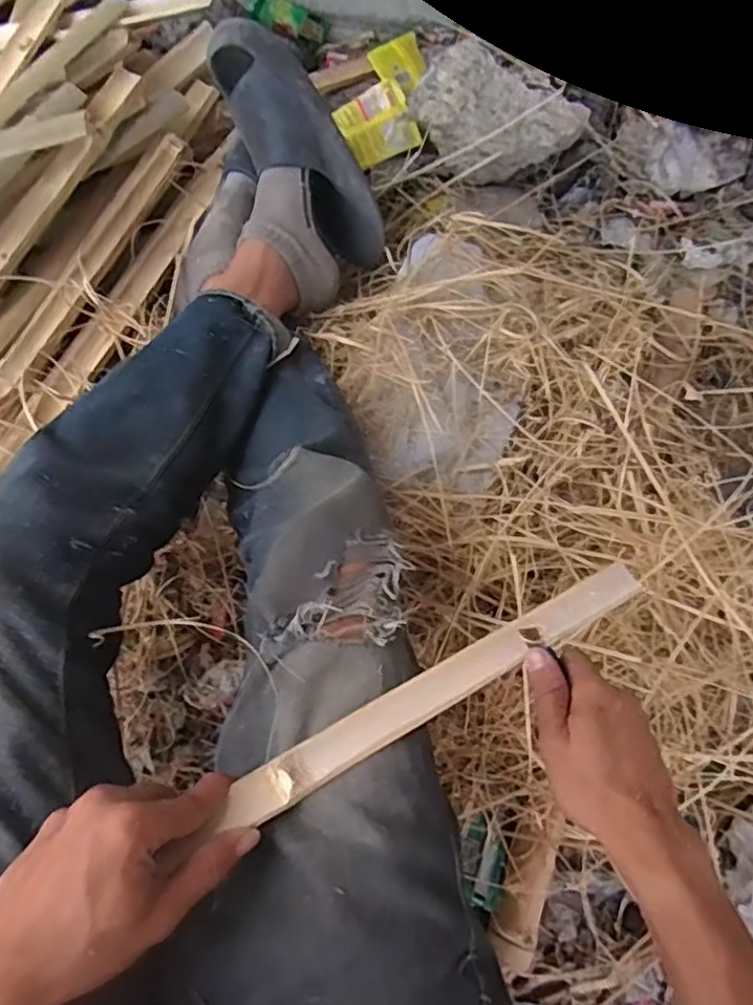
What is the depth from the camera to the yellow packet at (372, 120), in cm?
96.7
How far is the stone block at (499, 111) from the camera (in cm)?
93.1
